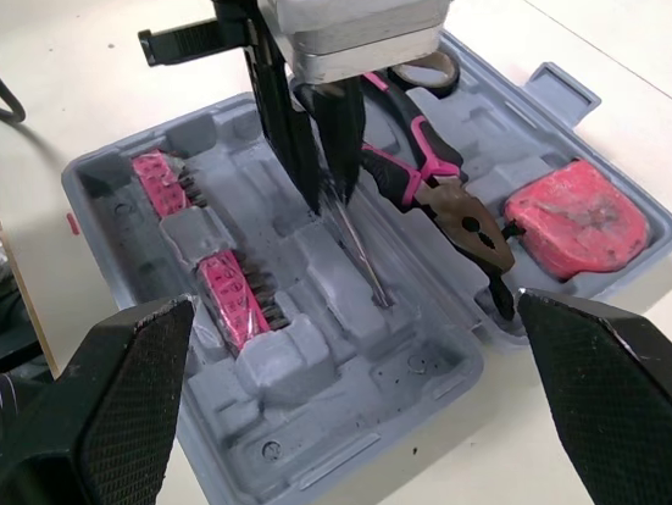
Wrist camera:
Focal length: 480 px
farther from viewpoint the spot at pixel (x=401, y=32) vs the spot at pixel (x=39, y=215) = spot at pixel (x=39, y=215)
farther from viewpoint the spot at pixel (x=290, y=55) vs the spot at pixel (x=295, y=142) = spot at pixel (x=295, y=142)
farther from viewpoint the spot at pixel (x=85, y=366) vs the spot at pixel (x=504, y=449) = spot at pixel (x=504, y=449)
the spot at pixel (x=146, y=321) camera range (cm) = 7.8
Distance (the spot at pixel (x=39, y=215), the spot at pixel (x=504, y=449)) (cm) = 25.5
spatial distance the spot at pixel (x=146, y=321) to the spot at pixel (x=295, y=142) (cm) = 13.3
